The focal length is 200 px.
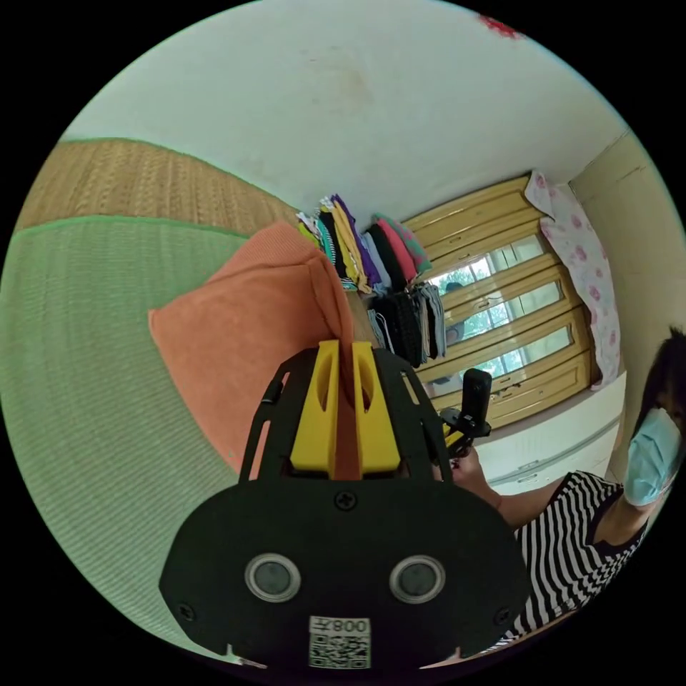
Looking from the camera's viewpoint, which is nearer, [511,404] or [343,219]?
[343,219]

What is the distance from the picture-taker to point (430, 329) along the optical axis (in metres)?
1.45

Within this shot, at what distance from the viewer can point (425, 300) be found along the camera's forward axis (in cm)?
142.7

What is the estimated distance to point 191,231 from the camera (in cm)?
29.1

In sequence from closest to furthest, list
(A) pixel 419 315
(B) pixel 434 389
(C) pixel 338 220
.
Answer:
(C) pixel 338 220 → (A) pixel 419 315 → (B) pixel 434 389

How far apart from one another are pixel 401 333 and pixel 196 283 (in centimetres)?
137.4

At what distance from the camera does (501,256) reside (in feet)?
4.94

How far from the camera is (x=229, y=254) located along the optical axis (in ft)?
1.21

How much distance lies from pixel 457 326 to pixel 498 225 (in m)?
1.15

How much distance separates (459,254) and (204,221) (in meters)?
2.02

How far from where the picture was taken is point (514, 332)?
5.186 ft

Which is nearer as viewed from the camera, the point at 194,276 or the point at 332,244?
the point at 194,276

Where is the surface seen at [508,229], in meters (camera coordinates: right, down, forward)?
(1.613, -1.194, 1.400)

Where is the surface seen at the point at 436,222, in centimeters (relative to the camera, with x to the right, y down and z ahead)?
(89.2, -126.0, 165.6)

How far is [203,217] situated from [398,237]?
1.41 meters

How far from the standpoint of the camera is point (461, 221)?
1557 millimetres

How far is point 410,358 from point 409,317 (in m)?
0.31

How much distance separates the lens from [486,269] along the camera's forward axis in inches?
62.59

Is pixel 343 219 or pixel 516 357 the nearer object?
pixel 343 219

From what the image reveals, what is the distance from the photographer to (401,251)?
1412 mm

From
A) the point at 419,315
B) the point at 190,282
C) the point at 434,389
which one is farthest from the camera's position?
the point at 434,389

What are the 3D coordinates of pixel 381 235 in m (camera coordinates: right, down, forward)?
(0.268, -0.876, 1.394)

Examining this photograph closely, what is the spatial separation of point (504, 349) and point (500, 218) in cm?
132.9
